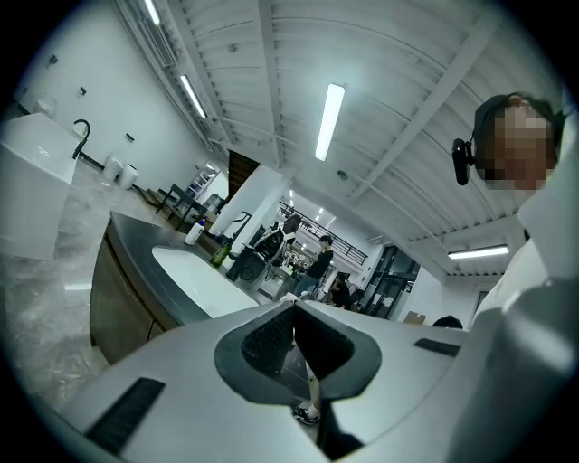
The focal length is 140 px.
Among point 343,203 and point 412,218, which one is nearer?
point 412,218

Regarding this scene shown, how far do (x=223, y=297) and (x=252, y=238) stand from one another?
2.648 meters

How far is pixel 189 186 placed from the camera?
152.06 inches

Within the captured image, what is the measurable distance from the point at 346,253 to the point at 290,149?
468.3 centimetres

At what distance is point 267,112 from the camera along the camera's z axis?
1.997 metres

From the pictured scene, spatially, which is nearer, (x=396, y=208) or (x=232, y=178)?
(x=396, y=208)

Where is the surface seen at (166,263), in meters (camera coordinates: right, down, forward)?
(-0.406, 0.101, 0.348)

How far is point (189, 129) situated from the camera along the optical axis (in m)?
2.928

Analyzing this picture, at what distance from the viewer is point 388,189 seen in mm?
2042

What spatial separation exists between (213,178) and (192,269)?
4.817 meters

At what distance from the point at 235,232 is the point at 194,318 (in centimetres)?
312.9

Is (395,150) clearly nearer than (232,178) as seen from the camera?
Yes

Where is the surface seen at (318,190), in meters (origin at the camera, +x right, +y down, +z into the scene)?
(0.619, -0.968, 2.998)

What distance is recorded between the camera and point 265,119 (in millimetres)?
2182

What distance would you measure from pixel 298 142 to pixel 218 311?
112.45 inches

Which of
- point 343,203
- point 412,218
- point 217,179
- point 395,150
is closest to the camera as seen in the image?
point 395,150

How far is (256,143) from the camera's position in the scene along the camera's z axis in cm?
300.9

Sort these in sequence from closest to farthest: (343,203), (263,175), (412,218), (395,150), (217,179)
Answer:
1. (395,150)
2. (412,218)
3. (343,203)
4. (263,175)
5. (217,179)

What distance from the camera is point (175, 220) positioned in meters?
2.822

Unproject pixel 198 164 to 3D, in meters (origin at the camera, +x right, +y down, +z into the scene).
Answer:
(-3.218, -2.381, 3.897)

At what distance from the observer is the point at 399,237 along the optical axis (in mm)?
2797

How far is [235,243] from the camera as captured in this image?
267.8cm

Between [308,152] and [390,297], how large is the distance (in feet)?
20.300
